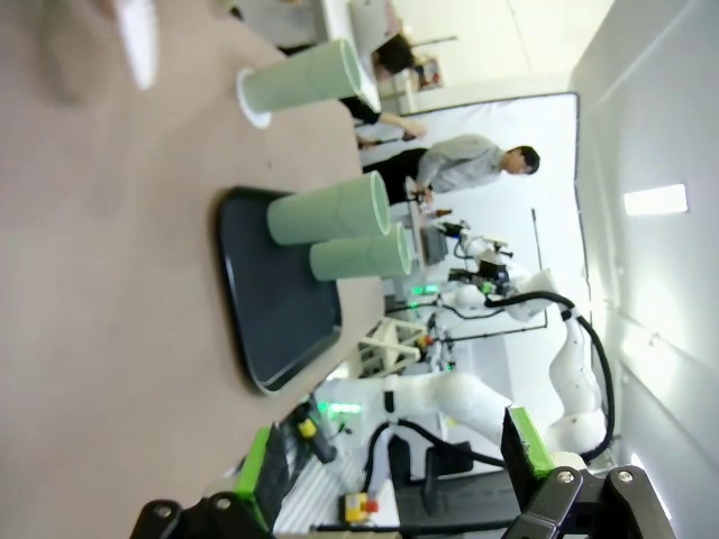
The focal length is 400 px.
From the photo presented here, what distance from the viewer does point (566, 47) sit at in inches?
156.10

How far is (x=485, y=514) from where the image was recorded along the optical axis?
387.7cm

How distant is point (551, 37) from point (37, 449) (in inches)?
218.74

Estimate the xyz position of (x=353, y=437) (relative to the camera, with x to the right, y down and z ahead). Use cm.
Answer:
(-3.5, 39.5, 105.1)

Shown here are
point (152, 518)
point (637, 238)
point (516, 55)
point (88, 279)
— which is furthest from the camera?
point (516, 55)

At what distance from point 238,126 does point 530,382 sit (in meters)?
3.195

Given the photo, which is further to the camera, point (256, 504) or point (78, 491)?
point (78, 491)

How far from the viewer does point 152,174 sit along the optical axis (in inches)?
13.76

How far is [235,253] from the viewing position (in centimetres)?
48.3

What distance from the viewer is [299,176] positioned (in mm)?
705

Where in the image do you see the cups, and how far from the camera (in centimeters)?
(325, 209), 53.1 centimeters

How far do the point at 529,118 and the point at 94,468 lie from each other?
3.330m

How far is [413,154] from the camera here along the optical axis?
8.006 ft

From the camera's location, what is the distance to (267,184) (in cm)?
58.9

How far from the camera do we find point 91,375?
261 mm

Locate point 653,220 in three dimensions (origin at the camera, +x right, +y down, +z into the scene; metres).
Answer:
(2.147, -0.528, 2.489)

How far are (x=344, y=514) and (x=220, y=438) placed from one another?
2.653 feet
